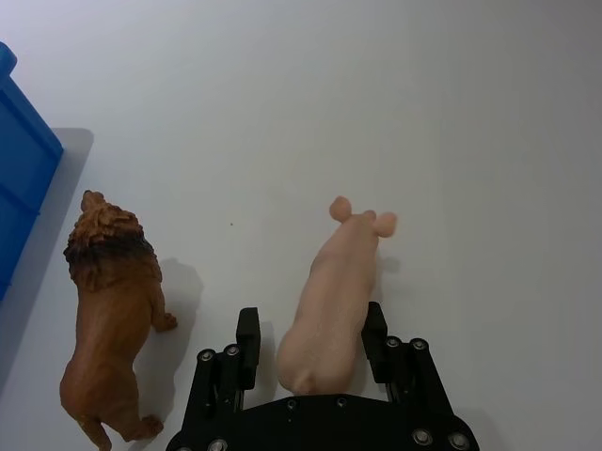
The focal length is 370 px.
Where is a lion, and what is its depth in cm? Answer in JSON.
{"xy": [114, 265], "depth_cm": 14.3}
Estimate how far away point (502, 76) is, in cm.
28.7
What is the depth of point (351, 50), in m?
0.312
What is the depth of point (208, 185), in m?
0.239
